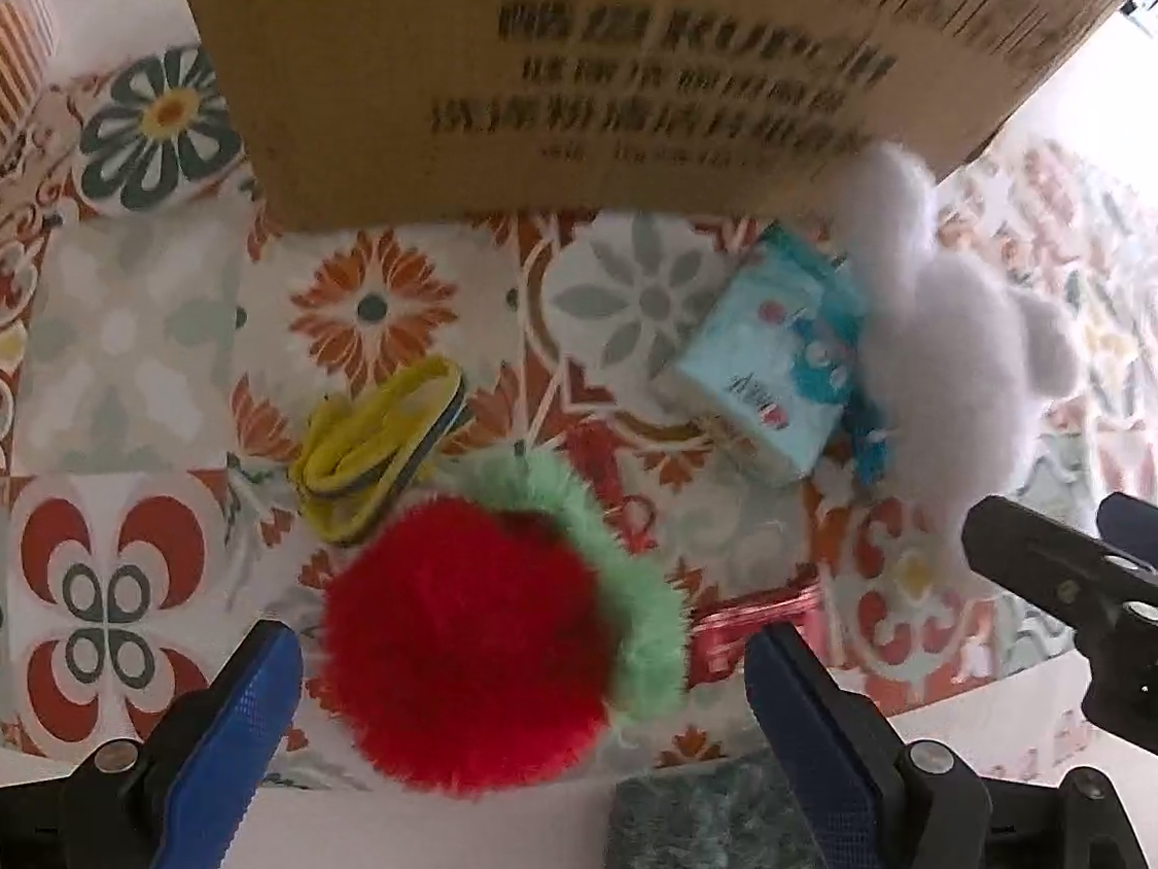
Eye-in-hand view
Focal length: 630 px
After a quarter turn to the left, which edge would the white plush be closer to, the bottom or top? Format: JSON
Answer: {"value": "top"}
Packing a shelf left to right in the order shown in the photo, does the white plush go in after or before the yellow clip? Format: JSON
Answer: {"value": "after"}
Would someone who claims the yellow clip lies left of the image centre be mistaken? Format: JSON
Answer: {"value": "no"}
